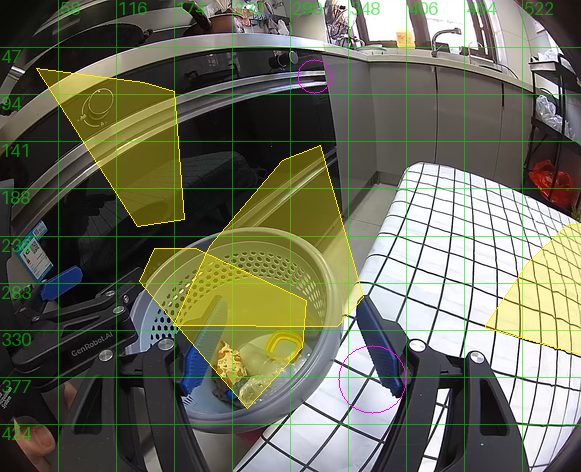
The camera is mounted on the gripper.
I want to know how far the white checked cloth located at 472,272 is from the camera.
Roughly 20.8 cm

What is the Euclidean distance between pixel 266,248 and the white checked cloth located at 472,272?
Roughly 28.4 cm

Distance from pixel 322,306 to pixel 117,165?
Roughly 36.0 cm

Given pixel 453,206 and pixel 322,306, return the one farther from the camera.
Pixel 453,206

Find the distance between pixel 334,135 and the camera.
Roughly 72.8 cm

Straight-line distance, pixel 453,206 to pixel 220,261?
Roughly 40.8 cm

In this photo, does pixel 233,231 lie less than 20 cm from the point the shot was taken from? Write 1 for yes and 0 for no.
0

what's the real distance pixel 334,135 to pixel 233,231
Roughly 60.7 cm

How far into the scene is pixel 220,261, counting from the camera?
Roughly 34.2 cm

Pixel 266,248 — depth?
Roughly 32.0 cm

